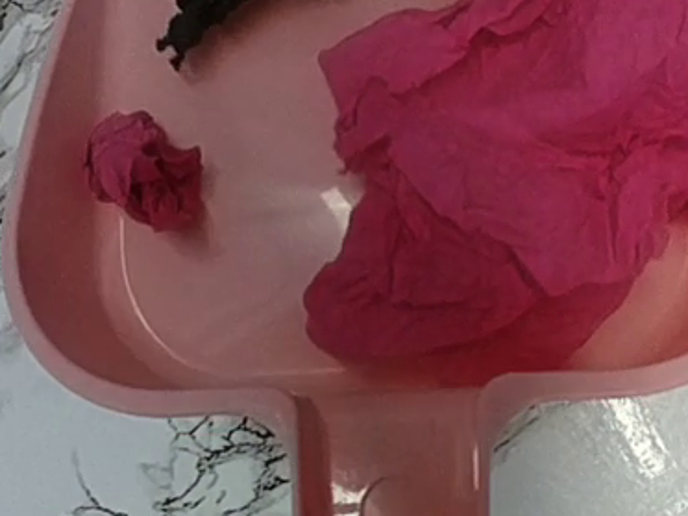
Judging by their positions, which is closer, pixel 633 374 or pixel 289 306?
pixel 633 374

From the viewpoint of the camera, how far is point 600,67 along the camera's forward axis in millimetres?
86

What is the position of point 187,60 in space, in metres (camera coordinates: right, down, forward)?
(-0.036, -0.045, 0.135)

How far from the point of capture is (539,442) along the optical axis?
148 millimetres

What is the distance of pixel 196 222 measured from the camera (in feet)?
0.411

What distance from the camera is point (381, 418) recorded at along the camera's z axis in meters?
0.081

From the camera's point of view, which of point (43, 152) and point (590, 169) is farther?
point (43, 152)

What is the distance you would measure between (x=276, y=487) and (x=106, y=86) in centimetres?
11.2

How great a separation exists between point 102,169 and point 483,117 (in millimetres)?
73

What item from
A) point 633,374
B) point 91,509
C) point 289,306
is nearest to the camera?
point 633,374

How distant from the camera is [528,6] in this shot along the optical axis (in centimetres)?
9.5

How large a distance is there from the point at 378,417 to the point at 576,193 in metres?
0.043

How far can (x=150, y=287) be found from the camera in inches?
4.82

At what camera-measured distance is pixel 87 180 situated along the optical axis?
0.401 feet

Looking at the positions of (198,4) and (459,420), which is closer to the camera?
(459,420)

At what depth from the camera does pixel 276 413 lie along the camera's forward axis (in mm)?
80

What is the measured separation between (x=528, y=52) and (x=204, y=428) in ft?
0.421

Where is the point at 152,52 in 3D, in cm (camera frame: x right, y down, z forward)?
(-4.4, -4.8, 13.6)

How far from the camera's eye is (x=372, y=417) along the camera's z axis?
82 millimetres

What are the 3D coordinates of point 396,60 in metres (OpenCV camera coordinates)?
(0.008, -0.033, 0.101)

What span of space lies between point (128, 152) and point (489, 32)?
0.227 feet

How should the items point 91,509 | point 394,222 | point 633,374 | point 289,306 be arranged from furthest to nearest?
point 91,509, point 289,306, point 394,222, point 633,374

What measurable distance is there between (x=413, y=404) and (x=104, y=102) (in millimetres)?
98
